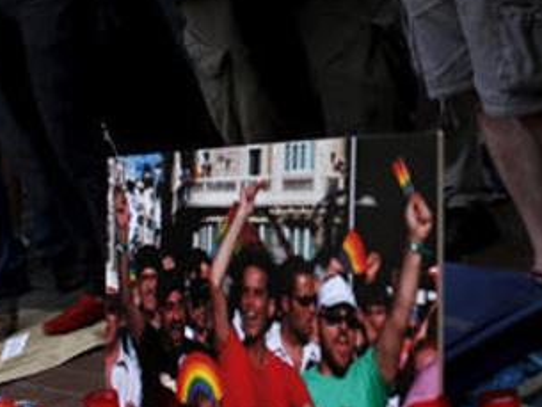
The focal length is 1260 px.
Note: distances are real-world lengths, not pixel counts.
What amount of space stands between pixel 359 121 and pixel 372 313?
1.23 metres

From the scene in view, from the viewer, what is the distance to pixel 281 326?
2.12 meters

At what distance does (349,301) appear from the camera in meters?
2.00

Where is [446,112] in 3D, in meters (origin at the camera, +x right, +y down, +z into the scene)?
(0.47, -0.24, 3.36)

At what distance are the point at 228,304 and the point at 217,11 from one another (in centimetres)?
106

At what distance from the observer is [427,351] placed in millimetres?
1895

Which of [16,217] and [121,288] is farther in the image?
[16,217]

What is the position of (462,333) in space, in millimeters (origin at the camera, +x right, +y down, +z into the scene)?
(322, 217, 2123)

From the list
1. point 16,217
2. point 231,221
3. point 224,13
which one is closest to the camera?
point 231,221

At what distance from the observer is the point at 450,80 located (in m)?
2.80

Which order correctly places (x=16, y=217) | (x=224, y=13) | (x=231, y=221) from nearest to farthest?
1. (x=231, y=221)
2. (x=224, y=13)
3. (x=16, y=217)

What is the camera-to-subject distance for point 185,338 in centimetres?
234

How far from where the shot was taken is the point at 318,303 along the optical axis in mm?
2053

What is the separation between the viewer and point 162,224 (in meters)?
2.40

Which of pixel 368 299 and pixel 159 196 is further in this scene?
pixel 159 196

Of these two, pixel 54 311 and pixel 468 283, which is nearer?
pixel 468 283

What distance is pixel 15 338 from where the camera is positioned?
12.8 ft

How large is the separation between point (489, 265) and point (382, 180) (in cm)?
148

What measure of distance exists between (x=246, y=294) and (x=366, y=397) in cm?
33

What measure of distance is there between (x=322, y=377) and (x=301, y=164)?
1.15 ft

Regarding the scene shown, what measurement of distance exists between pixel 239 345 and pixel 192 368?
0.15m

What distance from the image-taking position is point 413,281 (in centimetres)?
191

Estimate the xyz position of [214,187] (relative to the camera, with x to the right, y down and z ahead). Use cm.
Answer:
(-10, -3, 229)
